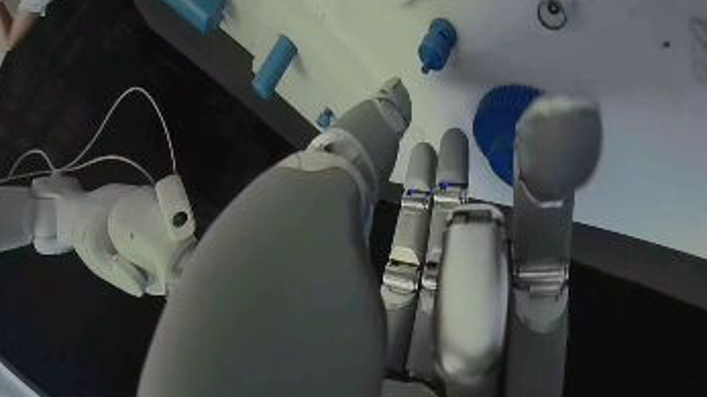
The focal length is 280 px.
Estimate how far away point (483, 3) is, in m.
0.089
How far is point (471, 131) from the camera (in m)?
0.171
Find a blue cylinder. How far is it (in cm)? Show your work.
Position in the image: (274, 68)
Endpoints: (257, 95), (290, 43)
Size in the image = sqrt((290 - 257)^2 + (95 - 43)^2) = 62 px
Actual size: about 3.8 cm
Depth = focal length * actual size / size in the image = 280 * 3.8 / 62 = 17.2 cm
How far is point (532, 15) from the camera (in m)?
0.079
